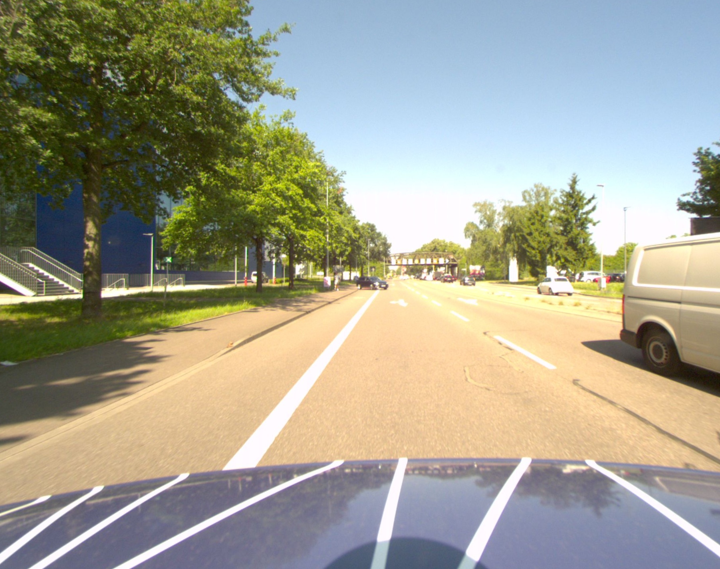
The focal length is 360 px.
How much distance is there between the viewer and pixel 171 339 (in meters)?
9.48

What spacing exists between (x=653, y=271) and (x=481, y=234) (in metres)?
75.9

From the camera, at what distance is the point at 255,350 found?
855cm

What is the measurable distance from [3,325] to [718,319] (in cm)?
1813

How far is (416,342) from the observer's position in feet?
28.8

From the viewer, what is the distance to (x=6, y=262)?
2225 centimetres

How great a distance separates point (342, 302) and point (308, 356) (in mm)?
14743

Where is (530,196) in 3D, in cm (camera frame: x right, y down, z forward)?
(2771, -1413, 5535)

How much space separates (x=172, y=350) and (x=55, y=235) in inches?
1070

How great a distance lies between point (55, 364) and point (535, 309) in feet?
48.2

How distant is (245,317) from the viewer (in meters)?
13.9

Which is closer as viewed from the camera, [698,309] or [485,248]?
[698,309]

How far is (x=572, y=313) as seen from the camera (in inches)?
463

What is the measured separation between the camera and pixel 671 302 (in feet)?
14.2

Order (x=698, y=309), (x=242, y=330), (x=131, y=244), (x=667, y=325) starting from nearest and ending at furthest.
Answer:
(x=698, y=309), (x=667, y=325), (x=242, y=330), (x=131, y=244)

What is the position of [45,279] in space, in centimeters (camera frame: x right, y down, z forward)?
(-1845, -30, 2436)

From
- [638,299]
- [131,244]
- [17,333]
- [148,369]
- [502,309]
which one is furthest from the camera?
[131,244]

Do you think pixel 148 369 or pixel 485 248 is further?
pixel 485 248

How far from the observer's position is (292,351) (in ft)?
27.3

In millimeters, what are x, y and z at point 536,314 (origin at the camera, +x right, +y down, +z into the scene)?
(6632, 1122, 12842)

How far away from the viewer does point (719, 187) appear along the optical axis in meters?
17.0

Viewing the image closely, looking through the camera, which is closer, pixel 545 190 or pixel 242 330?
pixel 242 330

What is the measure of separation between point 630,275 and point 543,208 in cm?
5018
